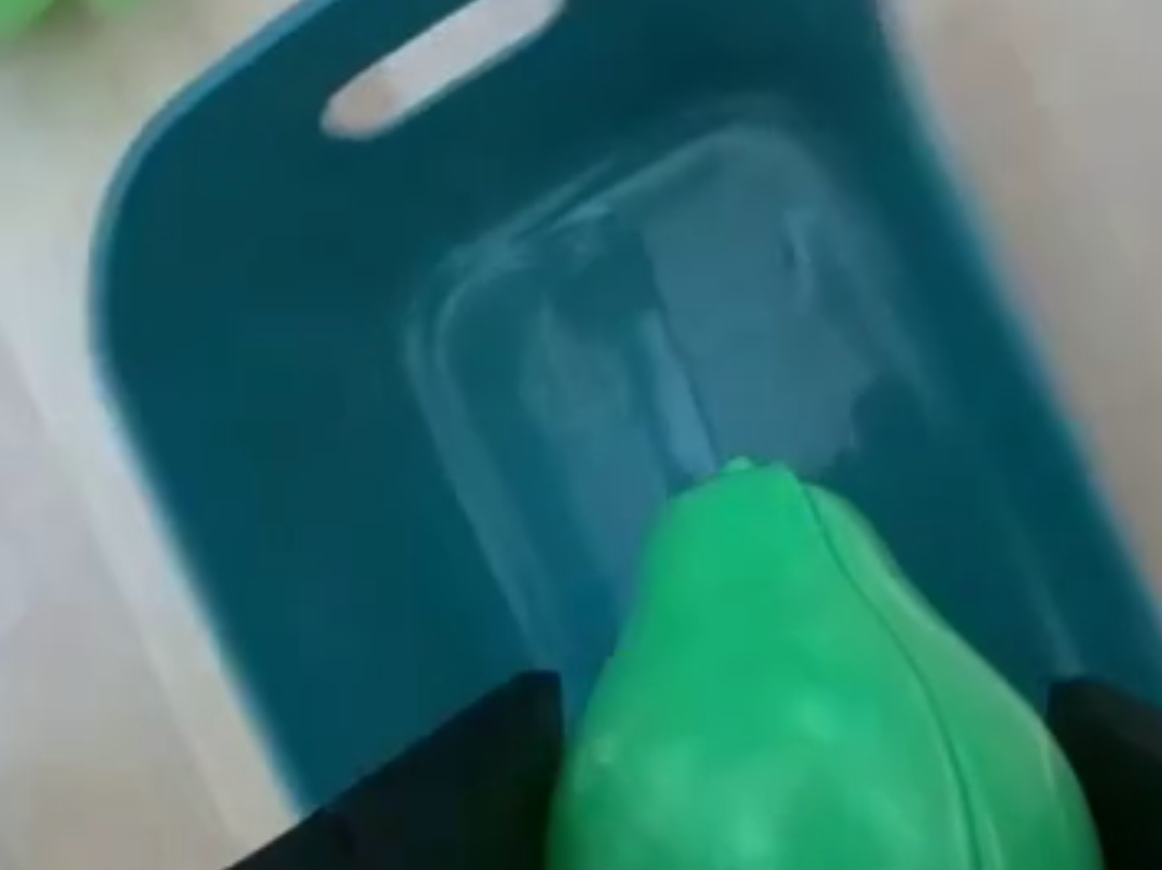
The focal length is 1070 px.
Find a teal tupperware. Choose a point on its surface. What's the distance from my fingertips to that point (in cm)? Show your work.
Where the fingertips would meet: at (825, 735), depth ≈ 11.0 cm
Teal tupperware: at (467, 320), depth ≈ 17.3 cm
Forward = object depth - fingertip depth = 17.3 - 11.0 = 6.3 cm
Right of the fingertips ≈ -5.2 cm
Down from the fingertips ≈ -5.6 cm
Straight-line distance = √(forward² + right² + down²) = √(6.3² + (-5.2)² + (-5.6)²) = 9.9 cm
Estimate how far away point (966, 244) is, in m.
0.154
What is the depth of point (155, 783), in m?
0.203
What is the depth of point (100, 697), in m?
0.204
